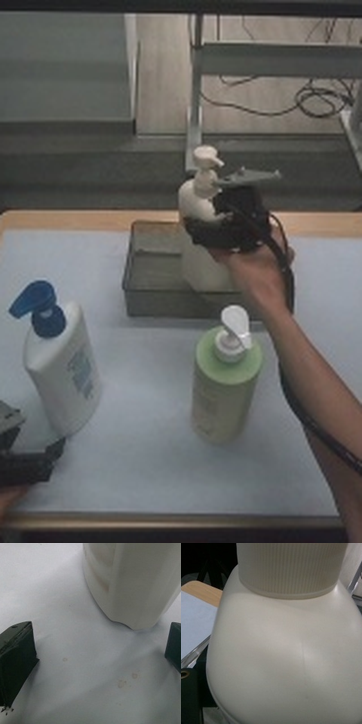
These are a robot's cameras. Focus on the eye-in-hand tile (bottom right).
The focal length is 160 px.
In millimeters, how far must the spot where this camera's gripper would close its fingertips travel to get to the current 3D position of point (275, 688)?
56

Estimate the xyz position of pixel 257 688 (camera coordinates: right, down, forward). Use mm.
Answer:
(-5, 20, 58)

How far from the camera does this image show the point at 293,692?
0.189 ft

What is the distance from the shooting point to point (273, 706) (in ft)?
0.186

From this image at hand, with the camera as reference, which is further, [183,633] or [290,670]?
[183,633]

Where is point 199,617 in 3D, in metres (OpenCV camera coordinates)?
(-0.163, -0.037, 0.360)

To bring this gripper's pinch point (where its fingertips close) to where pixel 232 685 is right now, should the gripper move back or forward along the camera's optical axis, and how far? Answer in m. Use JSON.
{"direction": "back", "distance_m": 0.052}

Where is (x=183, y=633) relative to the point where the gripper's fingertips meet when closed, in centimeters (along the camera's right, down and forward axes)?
(-18.3, -0.6, 21.5)

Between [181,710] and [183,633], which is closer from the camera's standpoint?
[181,710]

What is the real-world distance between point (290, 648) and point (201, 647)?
0.634 feet

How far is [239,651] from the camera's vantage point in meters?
0.063

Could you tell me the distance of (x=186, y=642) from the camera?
314mm

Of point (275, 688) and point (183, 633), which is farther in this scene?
point (183, 633)

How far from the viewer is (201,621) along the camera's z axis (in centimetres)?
35.4

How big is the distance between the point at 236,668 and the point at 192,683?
0.023 m

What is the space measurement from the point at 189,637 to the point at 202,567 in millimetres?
1204

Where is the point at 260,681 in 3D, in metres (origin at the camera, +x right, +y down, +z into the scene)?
(-0.004, 0.017, 0.059)

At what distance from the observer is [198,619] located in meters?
0.355

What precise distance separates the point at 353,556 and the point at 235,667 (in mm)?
2165

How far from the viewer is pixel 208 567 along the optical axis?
1308mm

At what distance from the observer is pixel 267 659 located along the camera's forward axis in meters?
0.060

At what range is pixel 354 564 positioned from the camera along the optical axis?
173.1 cm
